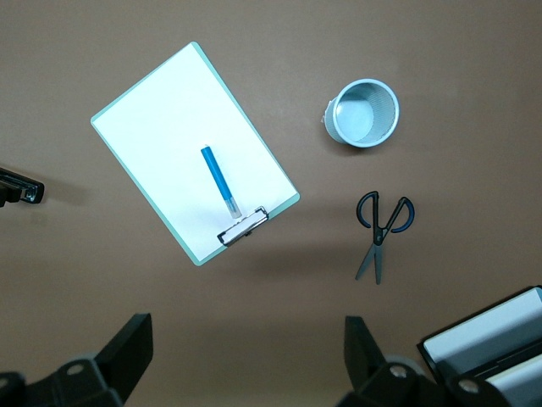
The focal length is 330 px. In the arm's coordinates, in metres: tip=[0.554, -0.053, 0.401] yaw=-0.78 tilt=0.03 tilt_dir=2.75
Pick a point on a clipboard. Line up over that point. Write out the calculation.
Clipboard: pixel (190, 153)
Going straight down, the gripper lands at: (271, 209)
Gap right in the picture ~ -0.134 m
Gap up in the picture ~ 0.098 m
Picture right, in the arm's axes = (cos(yaw), sin(yaw)) = (cos(-0.78), sin(-0.78)) = (0.711, -0.703)
Picture up, in the arm's axes = (-sin(yaw), cos(yaw)) = (0.703, 0.711)
Move = gap right * picture right + gap up * picture up = -0.134 * (0.711, -0.703) + 0.098 * (0.703, 0.711) = (-0.026, 0.164) m
Target = tip + move = (0.554, -0.053) + (-0.026, 0.164) = (0.528, 0.111) m
Distance to move = sqrt((-0.026)**2 + 0.164**2) = 0.166 m
Lined up before the move (within 0.02 m)? 0.166 >= 0.02, so no
